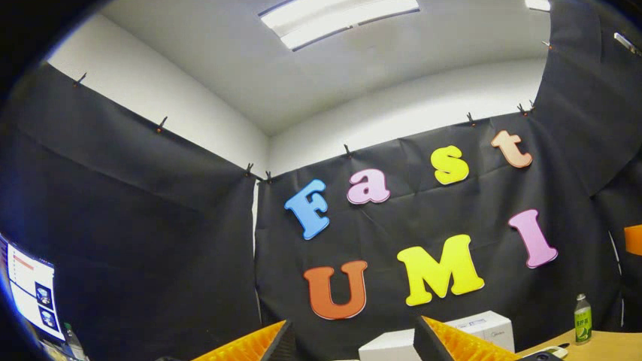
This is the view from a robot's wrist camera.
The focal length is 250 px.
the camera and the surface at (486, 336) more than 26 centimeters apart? Yes.
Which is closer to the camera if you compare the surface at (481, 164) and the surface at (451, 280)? The surface at (451, 280).
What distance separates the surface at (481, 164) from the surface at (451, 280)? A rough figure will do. 71 centimeters.
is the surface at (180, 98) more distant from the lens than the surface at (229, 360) Yes.
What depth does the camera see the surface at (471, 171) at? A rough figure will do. 107 centimeters.
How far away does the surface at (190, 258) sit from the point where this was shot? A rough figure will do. 96 centimeters.
